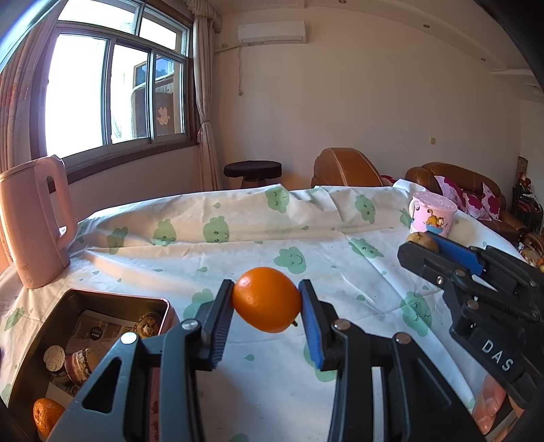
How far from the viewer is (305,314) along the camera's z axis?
9.4 centimetres

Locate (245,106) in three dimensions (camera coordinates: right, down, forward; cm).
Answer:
(-24.0, -147.8, 210.3)

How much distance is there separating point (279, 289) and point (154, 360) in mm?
69

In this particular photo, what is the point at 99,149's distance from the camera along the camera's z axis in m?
0.913

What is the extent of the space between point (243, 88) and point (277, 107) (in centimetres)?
47.6

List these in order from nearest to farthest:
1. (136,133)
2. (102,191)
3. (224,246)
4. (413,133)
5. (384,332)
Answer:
(384,332) < (224,246) < (102,191) < (136,133) < (413,133)

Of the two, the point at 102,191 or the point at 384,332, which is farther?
the point at 102,191

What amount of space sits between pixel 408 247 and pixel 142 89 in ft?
6.502

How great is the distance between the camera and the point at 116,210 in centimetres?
33.2

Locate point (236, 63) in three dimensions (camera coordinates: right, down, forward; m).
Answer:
(-0.353, -2.012, 1.853)

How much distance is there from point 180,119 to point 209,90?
45.1cm

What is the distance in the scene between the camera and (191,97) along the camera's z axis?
1.799 m

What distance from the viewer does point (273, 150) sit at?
7.545 ft

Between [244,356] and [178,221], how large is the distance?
0.251 m

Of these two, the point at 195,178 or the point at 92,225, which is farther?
the point at 195,178

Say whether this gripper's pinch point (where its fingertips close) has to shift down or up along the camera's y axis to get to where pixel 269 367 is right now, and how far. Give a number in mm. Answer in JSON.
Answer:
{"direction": "down", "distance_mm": 78}

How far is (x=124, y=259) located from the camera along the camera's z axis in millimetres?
270

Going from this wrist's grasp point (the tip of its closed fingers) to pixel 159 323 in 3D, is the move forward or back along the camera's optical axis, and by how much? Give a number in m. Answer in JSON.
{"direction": "forward", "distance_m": 0.024}

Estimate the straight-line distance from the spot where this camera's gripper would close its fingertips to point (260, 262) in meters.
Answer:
0.155

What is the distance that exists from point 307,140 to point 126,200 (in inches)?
76.44

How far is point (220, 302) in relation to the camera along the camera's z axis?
9.2cm

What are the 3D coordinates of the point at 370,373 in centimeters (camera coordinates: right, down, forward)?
(3.3, 4.5, 4.8)

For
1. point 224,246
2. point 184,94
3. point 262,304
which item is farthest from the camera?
point 184,94

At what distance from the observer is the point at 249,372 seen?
0.468ft

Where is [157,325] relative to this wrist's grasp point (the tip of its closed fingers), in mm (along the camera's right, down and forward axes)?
(-95, 47, 20)

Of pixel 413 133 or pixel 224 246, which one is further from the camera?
pixel 413 133

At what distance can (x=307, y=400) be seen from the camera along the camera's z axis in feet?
0.387
